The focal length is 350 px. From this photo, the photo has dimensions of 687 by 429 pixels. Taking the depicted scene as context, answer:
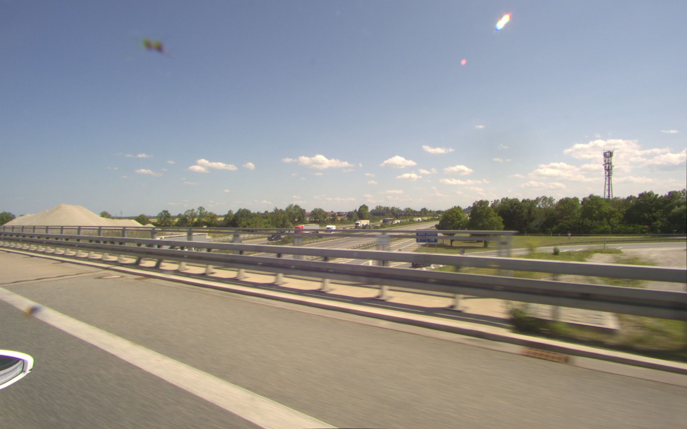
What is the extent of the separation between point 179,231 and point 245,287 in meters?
5.79

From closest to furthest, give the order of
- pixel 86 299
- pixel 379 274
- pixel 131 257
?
pixel 379 274, pixel 86 299, pixel 131 257

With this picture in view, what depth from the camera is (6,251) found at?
18201mm

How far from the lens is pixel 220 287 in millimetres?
7748

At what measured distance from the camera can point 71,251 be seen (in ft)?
51.5

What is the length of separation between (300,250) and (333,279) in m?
1.17

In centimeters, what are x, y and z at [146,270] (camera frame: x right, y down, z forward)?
(-579, 139, 1030)

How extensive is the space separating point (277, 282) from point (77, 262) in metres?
9.64

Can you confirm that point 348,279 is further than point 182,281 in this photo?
No

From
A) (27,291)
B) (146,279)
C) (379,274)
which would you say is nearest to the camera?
(379,274)

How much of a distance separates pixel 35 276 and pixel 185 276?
458cm

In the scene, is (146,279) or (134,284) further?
(146,279)

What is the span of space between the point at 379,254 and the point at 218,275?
489 centimetres

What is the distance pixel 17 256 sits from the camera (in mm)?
14961

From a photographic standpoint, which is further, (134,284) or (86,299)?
(134,284)

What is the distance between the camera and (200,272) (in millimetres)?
9646

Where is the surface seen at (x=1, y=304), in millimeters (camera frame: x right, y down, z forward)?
(-6224, 1465, 6386)

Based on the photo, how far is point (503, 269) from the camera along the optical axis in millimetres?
5031

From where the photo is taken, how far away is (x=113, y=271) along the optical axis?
10628 millimetres

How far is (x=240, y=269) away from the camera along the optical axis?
854cm

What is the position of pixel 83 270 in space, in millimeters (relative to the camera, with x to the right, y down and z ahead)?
(-8106, 1474, 10954)

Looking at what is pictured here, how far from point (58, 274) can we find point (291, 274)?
7760mm

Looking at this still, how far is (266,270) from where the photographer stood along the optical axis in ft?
24.9
